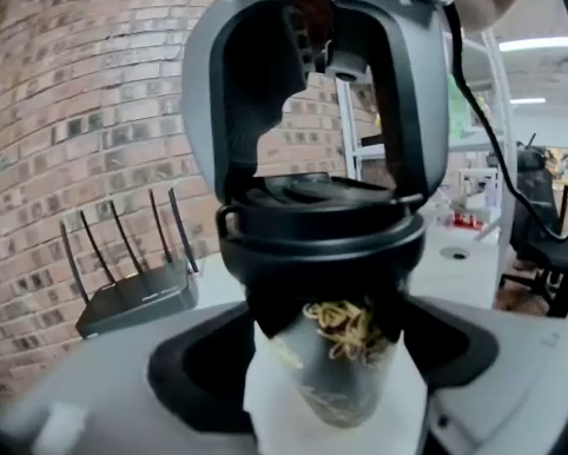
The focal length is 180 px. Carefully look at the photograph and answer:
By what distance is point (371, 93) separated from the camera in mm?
722

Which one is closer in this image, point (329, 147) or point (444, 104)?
point (444, 104)

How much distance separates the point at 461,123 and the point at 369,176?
1.618 feet

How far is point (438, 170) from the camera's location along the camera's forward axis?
0.055 metres

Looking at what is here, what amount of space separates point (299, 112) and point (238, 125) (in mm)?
628

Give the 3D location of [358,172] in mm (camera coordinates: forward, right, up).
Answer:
(688, 316, 236)

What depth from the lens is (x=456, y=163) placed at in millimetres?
1165

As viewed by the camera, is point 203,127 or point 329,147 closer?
point 203,127

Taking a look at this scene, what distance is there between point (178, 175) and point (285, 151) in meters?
0.351

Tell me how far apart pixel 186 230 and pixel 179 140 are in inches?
9.99

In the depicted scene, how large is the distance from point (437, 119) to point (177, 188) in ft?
1.857

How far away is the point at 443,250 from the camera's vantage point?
0.953 feet

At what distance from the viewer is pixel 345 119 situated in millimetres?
620

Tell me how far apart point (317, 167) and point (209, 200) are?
0.416 metres

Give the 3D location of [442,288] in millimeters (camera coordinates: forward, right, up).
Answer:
(202, 240, -102)

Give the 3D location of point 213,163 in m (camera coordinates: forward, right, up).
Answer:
(0.081, -0.034, 0.030)

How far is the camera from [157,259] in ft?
1.578

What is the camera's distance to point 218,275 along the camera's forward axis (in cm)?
42.3

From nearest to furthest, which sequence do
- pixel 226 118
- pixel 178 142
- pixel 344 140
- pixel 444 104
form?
pixel 444 104
pixel 226 118
pixel 178 142
pixel 344 140

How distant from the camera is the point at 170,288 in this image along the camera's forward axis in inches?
12.14

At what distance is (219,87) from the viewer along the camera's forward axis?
0.070m

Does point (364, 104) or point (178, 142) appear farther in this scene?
point (364, 104)

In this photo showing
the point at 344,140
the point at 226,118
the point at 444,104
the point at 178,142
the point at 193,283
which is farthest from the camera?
the point at 344,140
